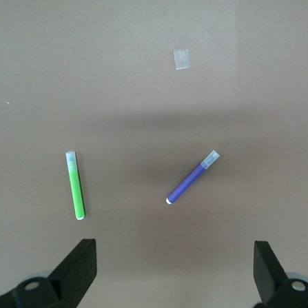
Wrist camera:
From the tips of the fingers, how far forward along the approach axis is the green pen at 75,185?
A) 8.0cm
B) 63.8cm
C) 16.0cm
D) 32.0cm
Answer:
D
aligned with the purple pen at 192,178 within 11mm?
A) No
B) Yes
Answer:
A
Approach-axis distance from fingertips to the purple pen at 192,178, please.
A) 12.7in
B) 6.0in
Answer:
A
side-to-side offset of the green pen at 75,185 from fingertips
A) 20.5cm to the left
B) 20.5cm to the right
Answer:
A
